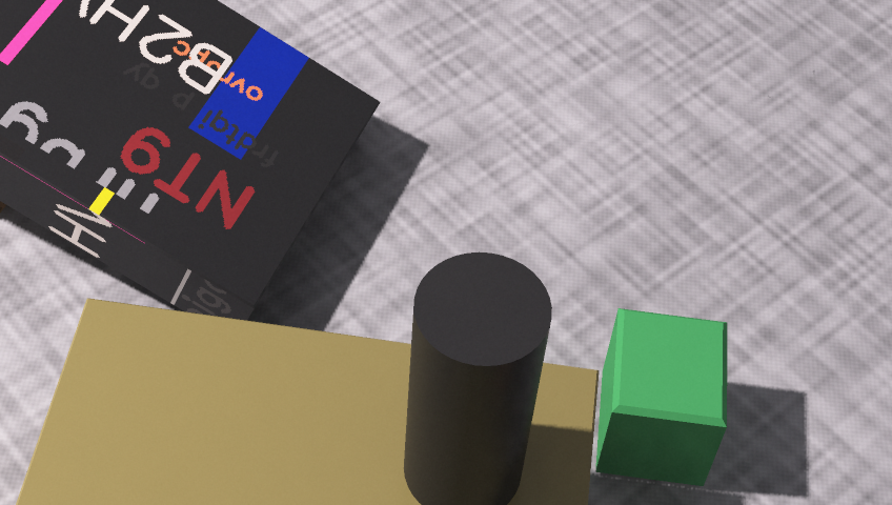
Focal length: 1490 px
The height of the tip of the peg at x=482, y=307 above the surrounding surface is 5.4 centimeters.
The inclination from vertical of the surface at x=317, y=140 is 70 degrees.
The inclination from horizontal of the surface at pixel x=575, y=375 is 0 degrees.
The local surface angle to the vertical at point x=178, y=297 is 0 degrees.
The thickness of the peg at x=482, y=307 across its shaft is 2.3 centimeters.
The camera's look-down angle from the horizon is 53 degrees.
